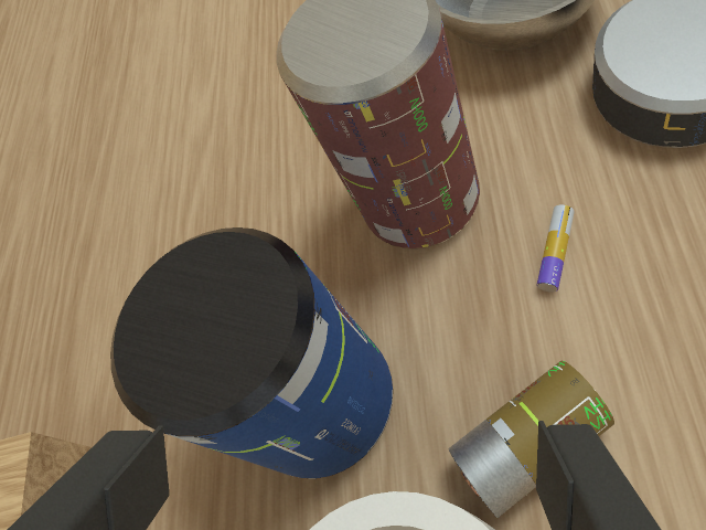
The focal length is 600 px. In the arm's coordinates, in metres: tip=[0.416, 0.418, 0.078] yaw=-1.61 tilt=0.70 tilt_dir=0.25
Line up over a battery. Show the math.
Battery: pixel (514, 435)
Spot straight below the gripper: (454, 509)
Offset right in the picture ≈ 0.023 m
Offset up in the picture ≈ 0.027 m
Picture right, in the arm's axes = (cos(yaw), sin(yaw)) = (cos(-1.61), sin(-1.61)) = (-0.039, -0.999)
Picture up, in the arm's axes = (-sin(yaw), cos(yaw)) = (0.999, -0.039)
Move = offset right × picture right + offset up × picture up = 0.023 × (-0.039, -0.999) + 0.027 × (0.999, -0.039) = (0.026, -0.024) m
Target = tip + move = (0.416, 0.418) + (0.026, -0.024) = (0.442, 0.394) m
Distance to move = √(0.026² + (-0.024)²) = 0.035 m
Lined up already (within 0.02 m)? 0.035 ≥ 0.02, so no
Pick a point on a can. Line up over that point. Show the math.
Can: pixel (250, 357)
Spot straight below the gripper: (454, 509)
Offset right in the picture ≈ -0.053 m
Offset up in the picture ≈ 0.041 m
Picture right, in the arm's axes = (cos(yaw), sin(yaw)) = (cos(-1.61), sin(-1.61)) = (-0.039, -0.999)
Picture up, in the arm's axes = (-sin(yaw), cos(yaw)) = (0.999, -0.039)
Move = offset right × picture right + offset up × picture up = -0.053 × (-0.039, -0.999) + 0.041 × (0.999, -0.039) = (0.043, 0.051) m
Target = tip + move = (0.416, 0.418) + (0.043, 0.051) = (0.459, 0.469) m
Distance to move = √(0.043² + 0.051²) = 0.067 m
Lined up already (within 0.02 m)? 0.067 ≥ 0.02, so no
